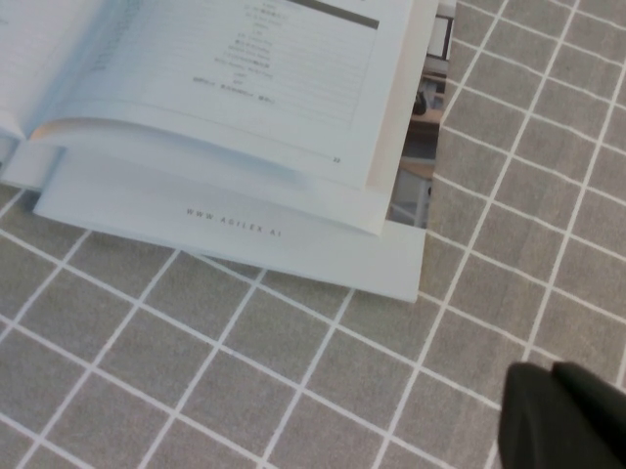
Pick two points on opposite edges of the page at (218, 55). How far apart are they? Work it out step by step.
True size: about 16.5 cm
Edge pixels: (110, 30), (388, 94)
Apparent size = sqrt((388 - 110)^2 + (94 - 30)^2) = 285 px
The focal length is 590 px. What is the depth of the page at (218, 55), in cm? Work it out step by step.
Distance = focal length * true size / apparent size = 590 * 16.5 / 285 = 34.2 cm
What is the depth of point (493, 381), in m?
0.312
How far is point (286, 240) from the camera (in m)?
0.329
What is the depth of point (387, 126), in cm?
36.8
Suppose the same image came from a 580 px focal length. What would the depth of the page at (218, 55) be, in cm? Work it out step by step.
Distance = focal length * true size / apparent size = 580 * 16.5 / 285 = 33.6 cm
